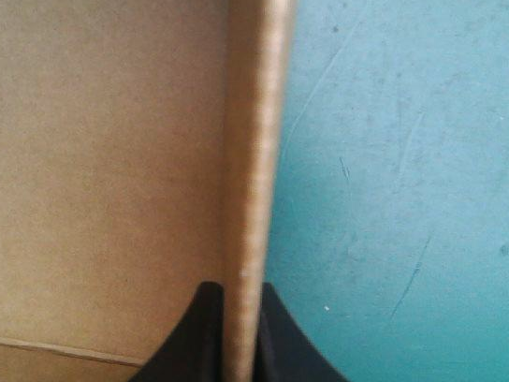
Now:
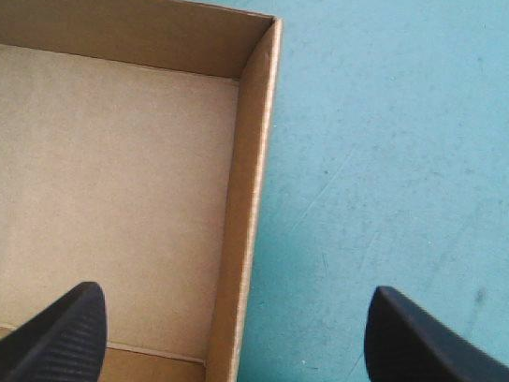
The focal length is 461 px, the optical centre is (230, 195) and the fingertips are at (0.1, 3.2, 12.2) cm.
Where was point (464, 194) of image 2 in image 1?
out of view
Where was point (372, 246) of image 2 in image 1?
[414, 136]
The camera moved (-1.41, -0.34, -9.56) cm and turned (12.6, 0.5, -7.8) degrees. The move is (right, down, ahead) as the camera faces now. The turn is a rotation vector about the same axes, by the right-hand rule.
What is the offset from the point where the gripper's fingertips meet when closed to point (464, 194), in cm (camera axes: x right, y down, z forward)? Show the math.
Same point in image 1: out of view, so can't triangulate
Depth ≈ 28.6 cm
Right of the camera ≈ 14.3 cm
Down from the camera ≈ -0.1 cm
From the fingertips = (right, down, depth) − fingertips = (14.3, -0.1, 28.6) − (0.1, 3.2, 12.2) = (14.2, -3.3, 16.4) cm
Between the fingers? no
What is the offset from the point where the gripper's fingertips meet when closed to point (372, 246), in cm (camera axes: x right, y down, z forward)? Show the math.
Same point in image 1: (414, 136)
Lens distortion: small
Without the rotation = (414, 136) rotated by (-12.6, -0.5, 7.8) degrees = (409, 263)
Parallax in x = 409 − 372 = 37 px
Pixels from centre = 409 − 230 = 179 px
Depth = (focal length × move right − pixels from centre × move ahead) ÷ parallax = (461 × (-1.41) − 179 × (-9.56)) ÷ 37 = (-650.01 − (-1711.24)) ÷ 37 = 1061.23 ÷ 37 = 28.7 cm
Right of the camera = (x − centre x) × depth ÷ focal length = (372 − 230) × 28.7 ÷ 461 = 8.8 cm
Down from the camera = (y − centre y) × depth ÷ focal length = (246 − 195) × 28.7 ÷ 461 = 3.2 cm
From the fingertips = (right, down, depth) − fingertips = (8.8, 3.2, 28.7) − (0.1, 3.2, 12.2) = (8.7, 0.0, 16.5) cm
Between the fingers? no
